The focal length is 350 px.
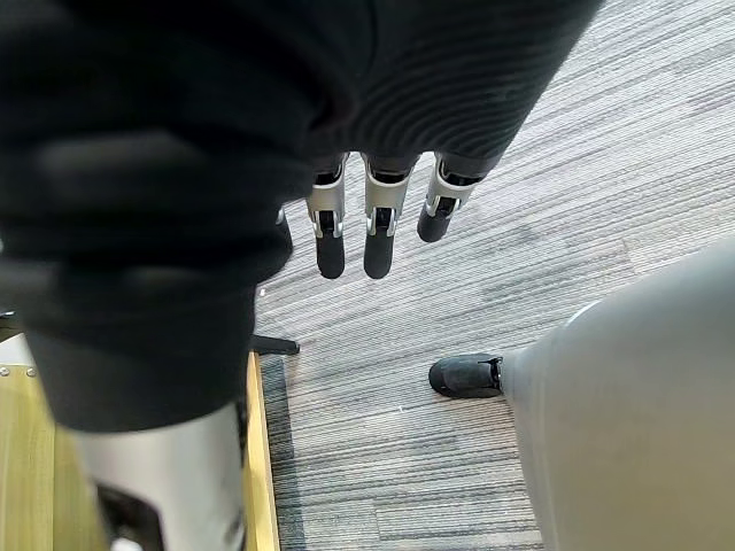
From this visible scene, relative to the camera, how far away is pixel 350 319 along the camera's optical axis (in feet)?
2.08

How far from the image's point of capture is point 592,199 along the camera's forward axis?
51.0 centimetres

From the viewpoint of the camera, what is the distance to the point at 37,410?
28.5 centimetres

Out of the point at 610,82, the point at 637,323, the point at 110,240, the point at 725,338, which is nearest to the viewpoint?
the point at 110,240

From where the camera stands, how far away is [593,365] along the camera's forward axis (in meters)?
0.14

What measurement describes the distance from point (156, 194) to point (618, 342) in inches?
6.06

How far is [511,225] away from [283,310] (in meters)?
0.45

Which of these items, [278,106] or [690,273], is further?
[690,273]

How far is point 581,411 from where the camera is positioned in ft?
0.45

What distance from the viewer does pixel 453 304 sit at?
0.56 meters

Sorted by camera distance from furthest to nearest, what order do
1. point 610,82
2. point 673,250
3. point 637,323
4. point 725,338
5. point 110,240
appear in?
1. point 610,82
2. point 673,250
3. point 637,323
4. point 725,338
5. point 110,240

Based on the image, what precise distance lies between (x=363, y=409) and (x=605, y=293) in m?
0.40

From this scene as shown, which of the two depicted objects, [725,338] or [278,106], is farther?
[725,338]

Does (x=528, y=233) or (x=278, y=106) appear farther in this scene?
(x=528, y=233)

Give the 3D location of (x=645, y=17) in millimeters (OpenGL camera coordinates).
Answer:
(454, 425, -532)

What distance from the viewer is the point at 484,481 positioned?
1.619 feet

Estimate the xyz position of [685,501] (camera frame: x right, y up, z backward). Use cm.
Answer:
(9.6, -6.3, -9.9)

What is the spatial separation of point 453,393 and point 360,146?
50.7cm

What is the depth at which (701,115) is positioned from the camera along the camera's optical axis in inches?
18.72

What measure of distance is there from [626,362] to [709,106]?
0.60 meters

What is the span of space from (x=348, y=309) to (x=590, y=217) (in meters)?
0.41

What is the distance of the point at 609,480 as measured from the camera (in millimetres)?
123

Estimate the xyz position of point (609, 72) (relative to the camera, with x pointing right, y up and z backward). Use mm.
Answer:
(393, 336, -538)
